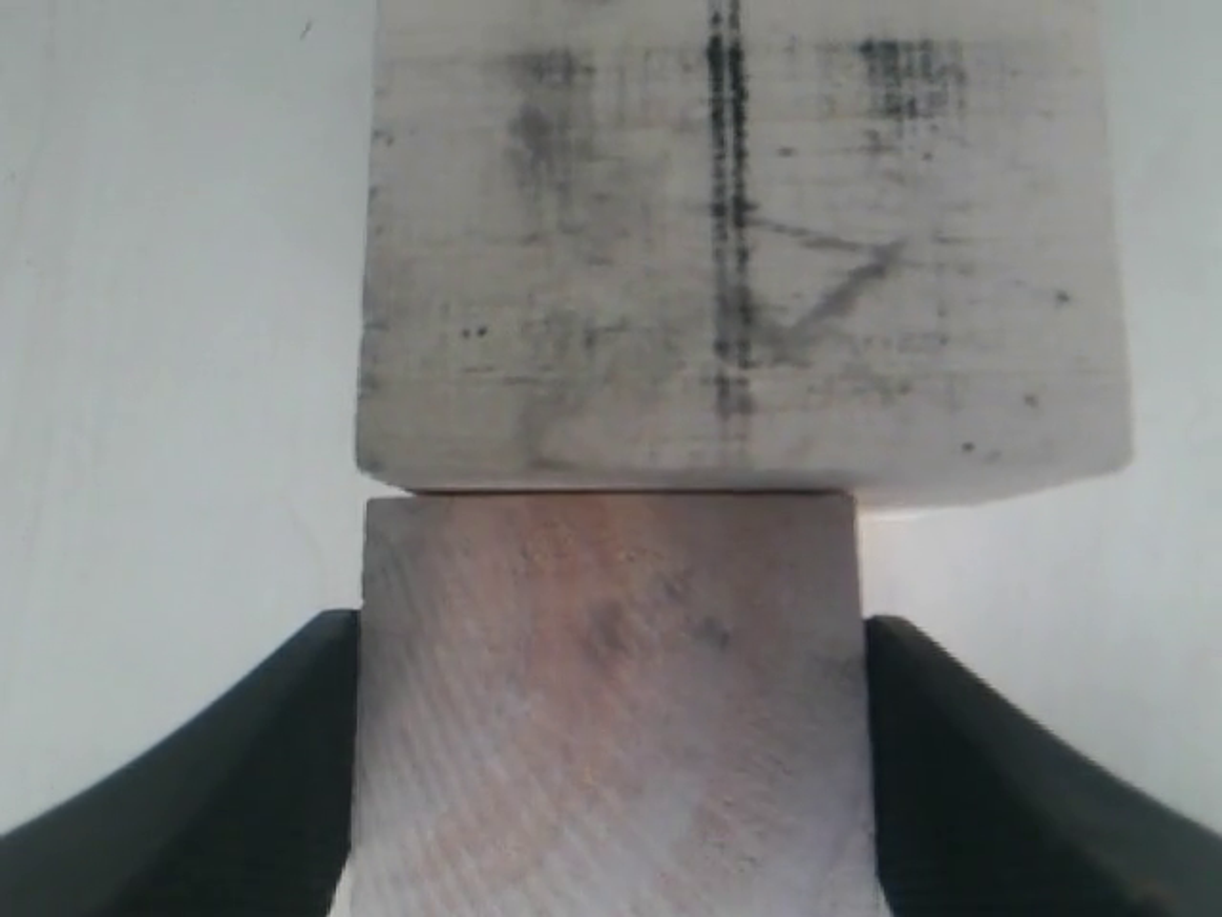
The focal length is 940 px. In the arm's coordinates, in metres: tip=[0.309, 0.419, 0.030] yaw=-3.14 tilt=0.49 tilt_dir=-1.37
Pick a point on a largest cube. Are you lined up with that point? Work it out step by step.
Largest cube: pixel (736, 230)
Spot straight below the gripper: (628, 632)
Offset right in the picture ≈ 0.015 m
Offset up in the picture ≈ 0.050 m
Picture right, in the arm's axes = (cos(yaw), sin(yaw)) = (cos(-3.14), sin(-3.14)) = (-1.000, -0.002)
Picture up, in the arm's axes = (-sin(yaw), cos(yaw)) = (0.002, -1.000)
Move = offset right · picture right + offset up · picture up = 0.015 · (-1.000, -0.002) + 0.050 · (0.002, -1.000) = (-0.015, -0.050) m
Target = tip + move = (0.309, 0.419) + (-0.015, -0.050) = (0.294, 0.369) m
Length of the move = √((-0.015)² + (-0.050)²) = 0.052 m
Lined up (within 0.02 m)? 0.052 ≥ 0.02, so no
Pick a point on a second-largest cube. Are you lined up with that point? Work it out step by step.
Second-largest cube: pixel (611, 707)
Spot straight below the gripper: (628, 632)
Offset right in the picture ≈ 0.002 m
Offset up in the picture ≈ -0.001 m
Picture right, in the arm's axes = (cos(yaw), sin(yaw)) = (cos(-3.14), sin(-3.14)) = (-1.000, -0.002)
Picture up, in the arm's axes = (-sin(yaw), cos(yaw)) = (0.002, -1.000)
Move = offset right · picture right + offset up · picture up = 0.002 · (-1.000, -0.002) + (-0.001) · (0.002, -1.000) = (-0.002, 0.001) m
Target = tip + move = (0.309, 0.419) + (-0.002, 0.001) = (0.307, 0.420) m
Length of the move = √((-0.002)² + 0.001²) = 0.002 m
Lined up (within 0.02 m)? 0.002 < 0.02, so yes
